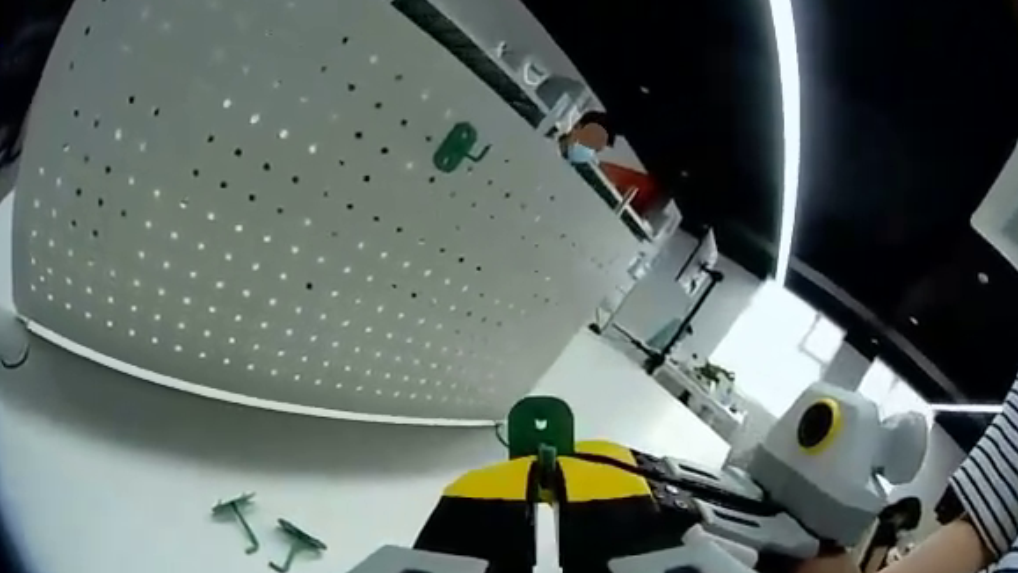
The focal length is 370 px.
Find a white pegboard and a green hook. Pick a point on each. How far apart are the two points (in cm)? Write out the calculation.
White pegboard: pixel (275, 185), depth ~ 21.0 cm
Green hook: pixel (542, 424), depth ~ 13.3 cm
Gap in the image plane ~ 22.7 cm
Depth gap = 21.0 - 13.3 = 7.7 cm
Straight-line distance = sqrt(gap in the image plane**2 + depth gap**2) = sqrt(22.7**2 + 7.7**2) = 24.0 cm
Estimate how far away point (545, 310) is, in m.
0.49
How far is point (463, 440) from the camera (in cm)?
48.2
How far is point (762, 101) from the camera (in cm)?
231.2
